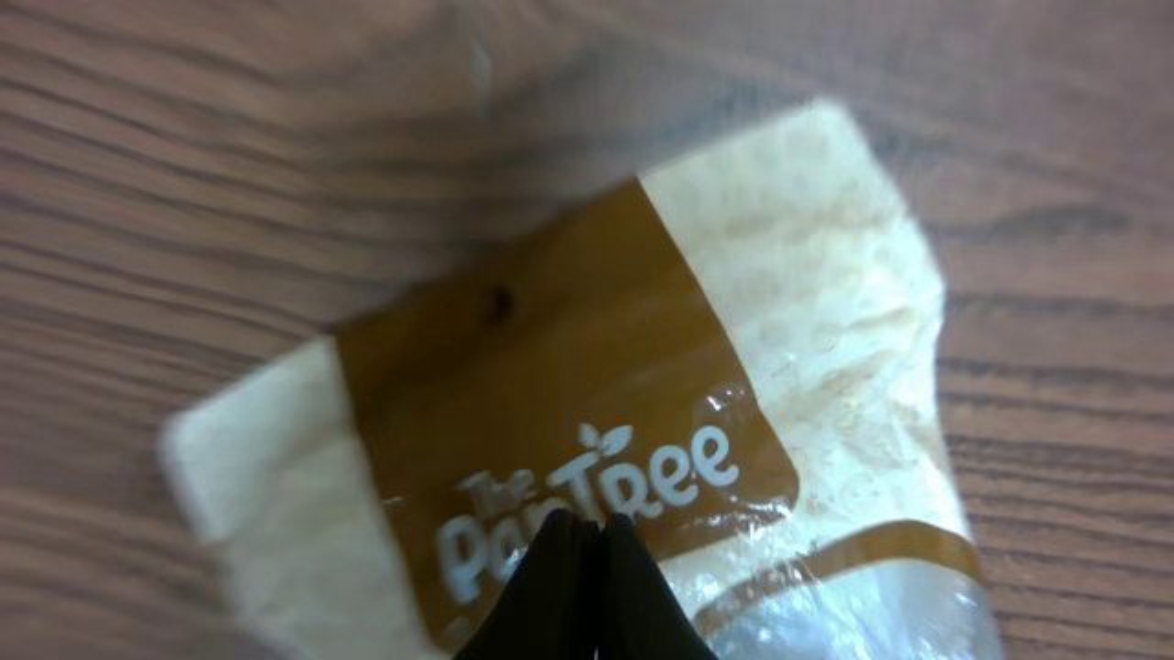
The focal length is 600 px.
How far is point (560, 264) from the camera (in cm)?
12.0
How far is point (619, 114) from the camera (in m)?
0.120
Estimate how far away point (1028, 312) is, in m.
0.128
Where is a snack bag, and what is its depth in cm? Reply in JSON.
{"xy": [666, 369], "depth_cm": 11.5}
